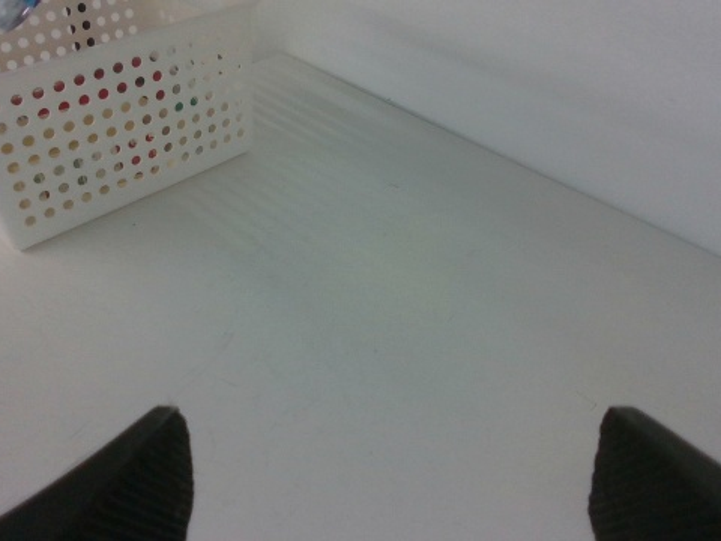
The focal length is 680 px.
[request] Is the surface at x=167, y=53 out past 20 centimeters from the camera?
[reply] yep
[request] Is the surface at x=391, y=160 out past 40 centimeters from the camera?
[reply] yep
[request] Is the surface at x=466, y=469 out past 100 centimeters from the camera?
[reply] nope
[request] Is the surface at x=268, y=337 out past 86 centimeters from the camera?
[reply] nope
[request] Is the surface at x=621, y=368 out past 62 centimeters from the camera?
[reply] nope
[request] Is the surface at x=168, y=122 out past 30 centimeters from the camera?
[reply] yep
